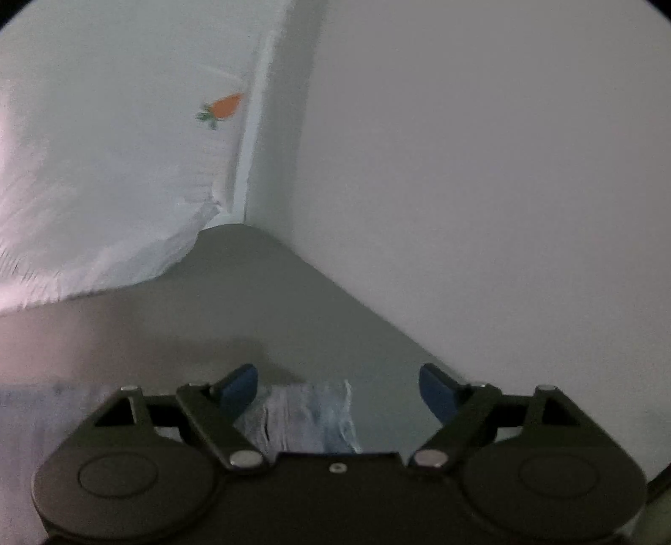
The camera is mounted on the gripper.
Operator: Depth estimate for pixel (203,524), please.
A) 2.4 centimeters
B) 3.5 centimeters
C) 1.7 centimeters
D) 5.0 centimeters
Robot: B)
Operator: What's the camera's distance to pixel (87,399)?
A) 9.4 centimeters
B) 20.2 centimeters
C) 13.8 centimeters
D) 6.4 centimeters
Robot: B)
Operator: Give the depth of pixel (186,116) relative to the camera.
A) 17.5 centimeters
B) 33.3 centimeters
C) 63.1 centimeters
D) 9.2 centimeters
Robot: B)
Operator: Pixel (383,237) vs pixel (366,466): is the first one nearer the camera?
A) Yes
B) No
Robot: B)
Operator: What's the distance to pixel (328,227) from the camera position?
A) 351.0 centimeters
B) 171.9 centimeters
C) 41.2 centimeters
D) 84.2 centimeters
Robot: C)
